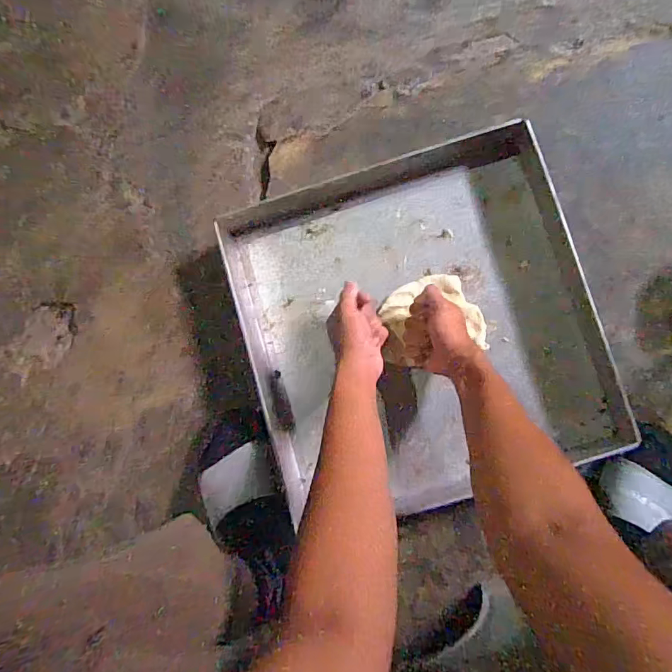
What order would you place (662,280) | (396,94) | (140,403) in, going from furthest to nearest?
(140,403) > (396,94) > (662,280)

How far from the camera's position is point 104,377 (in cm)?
75.8

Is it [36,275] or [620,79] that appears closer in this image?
[620,79]

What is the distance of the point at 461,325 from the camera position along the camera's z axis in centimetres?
56.9

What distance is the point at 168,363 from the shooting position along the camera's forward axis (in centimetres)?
74.1

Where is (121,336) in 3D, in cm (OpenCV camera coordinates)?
(-32.5, -0.5, 75.4)

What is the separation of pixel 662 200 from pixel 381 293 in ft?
1.346

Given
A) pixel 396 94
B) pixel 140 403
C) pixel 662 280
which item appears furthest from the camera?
pixel 140 403

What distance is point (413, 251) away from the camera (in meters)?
0.659

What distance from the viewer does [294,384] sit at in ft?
2.244

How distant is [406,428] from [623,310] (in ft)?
1.141

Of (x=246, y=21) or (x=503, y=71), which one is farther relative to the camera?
(x=246, y=21)

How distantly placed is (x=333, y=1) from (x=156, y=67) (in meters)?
0.293

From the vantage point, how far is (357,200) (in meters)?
0.669

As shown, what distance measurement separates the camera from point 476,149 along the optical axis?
0.603m

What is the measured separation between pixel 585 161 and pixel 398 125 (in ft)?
0.900

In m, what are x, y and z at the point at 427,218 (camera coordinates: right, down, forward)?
(0.135, -0.174, 0.650)

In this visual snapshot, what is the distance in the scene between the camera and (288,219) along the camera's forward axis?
2.248 ft

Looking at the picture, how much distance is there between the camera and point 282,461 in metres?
0.645

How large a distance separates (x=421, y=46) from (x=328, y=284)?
1.261 ft

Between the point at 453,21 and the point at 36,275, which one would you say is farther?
the point at 36,275

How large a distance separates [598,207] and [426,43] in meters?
0.350

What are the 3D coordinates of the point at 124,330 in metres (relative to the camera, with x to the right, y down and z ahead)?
(-0.321, -0.014, 0.752)
